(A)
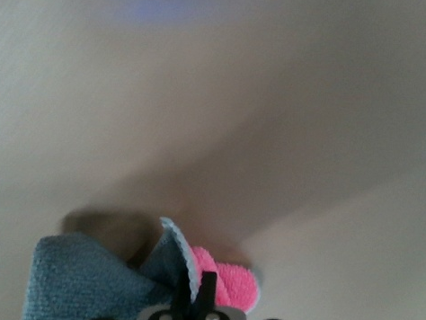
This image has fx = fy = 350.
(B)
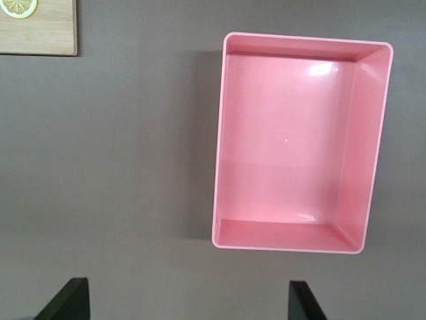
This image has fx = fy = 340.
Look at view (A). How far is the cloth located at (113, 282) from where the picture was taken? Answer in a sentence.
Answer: The cloth located at (113, 282) has a depth from the camera of 14.4 centimetres.
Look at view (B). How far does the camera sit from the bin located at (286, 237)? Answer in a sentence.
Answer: The bin located at (286, 237) sits 56.4 centimetres from the camera.
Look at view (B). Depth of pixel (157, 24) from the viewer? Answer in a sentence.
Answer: Pixel (157, 24) appears at a camera distance of 55.9 centimetres.
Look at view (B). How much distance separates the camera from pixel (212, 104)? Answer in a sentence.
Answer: The distance between the lens and pixel (212, 104) is 58.4 centimetres.
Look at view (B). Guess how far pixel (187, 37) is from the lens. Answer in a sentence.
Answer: Along the camera's viewing axis, pixel (187, 37) is 56.3 centimetres out.
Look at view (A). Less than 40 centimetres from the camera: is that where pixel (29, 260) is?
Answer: yes
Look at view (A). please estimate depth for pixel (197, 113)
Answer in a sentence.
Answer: Pixel (197, 113) appears at a camera distance of 15.8 centimetres.
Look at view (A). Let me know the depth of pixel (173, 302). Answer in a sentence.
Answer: The depth of pixel (173, 302) is 13.1 centimetres.
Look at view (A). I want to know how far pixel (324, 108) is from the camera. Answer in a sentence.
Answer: Pixel (324, 108) sits 16.6 centimetres from the camera.
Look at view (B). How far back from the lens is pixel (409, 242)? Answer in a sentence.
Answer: Pixel (409, 242) sits 63.0 centimetres from the camera.
